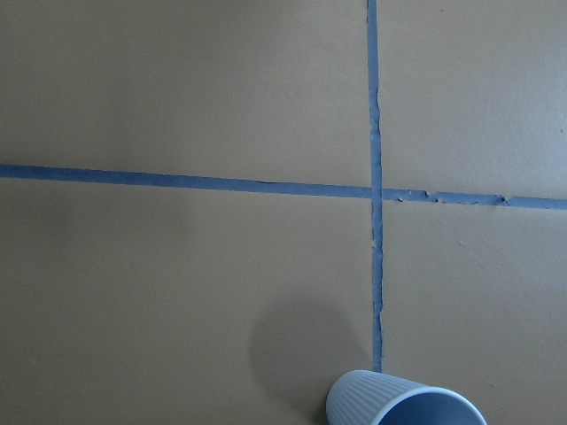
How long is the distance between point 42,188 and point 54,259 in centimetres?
5.5

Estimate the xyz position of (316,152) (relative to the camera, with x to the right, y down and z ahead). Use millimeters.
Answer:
(28, -54, 356)

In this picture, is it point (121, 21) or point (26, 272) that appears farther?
point (121, 21)

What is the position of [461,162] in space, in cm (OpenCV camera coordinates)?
(16.5, -4.9, 38.3)

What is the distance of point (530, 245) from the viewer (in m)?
0.386

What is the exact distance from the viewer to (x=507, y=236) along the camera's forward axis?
1.255ft

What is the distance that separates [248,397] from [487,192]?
0.279m

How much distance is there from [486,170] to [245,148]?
8.95 inches

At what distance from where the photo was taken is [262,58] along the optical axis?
358mm

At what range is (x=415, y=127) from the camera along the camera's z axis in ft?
1.241

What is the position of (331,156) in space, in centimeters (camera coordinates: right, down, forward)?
(4.2, -5.1, 35.8)

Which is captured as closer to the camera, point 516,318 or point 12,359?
point 12,359

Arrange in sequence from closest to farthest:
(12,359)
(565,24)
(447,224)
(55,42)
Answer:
(12,359) → (55,42) → (447,224) → (565,24)

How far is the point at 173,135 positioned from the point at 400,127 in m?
0.200

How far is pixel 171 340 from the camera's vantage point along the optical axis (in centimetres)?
31.3

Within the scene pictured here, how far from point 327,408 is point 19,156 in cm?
30.4

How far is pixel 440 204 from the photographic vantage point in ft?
1.225

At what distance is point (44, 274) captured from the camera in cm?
30.2

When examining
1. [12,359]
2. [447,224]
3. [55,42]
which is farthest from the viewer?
[447,224]

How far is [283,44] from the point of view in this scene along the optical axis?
1.193 ft

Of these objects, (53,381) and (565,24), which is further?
(565,24)

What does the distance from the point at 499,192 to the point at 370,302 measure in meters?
0.165

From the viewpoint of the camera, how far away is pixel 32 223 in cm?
30.5
